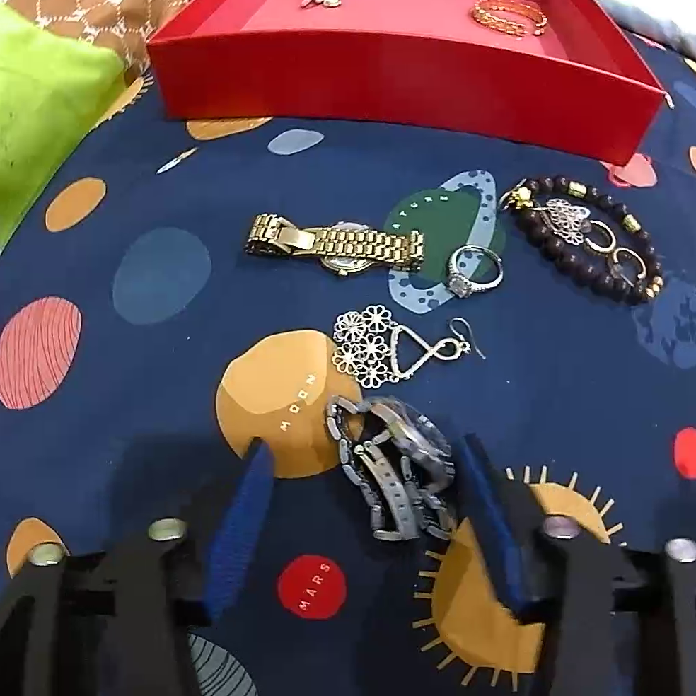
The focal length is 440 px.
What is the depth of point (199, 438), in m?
0.125
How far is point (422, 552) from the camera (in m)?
0.112
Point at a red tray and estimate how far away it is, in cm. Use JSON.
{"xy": [397, 83], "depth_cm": 16.6}
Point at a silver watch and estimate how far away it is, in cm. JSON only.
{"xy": [397, 473], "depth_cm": 11.6}
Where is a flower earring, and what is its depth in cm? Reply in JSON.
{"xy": [392, 349], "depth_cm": 13.9}
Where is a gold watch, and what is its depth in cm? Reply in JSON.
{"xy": [335, 240], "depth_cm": 15.2}
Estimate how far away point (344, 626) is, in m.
0.102
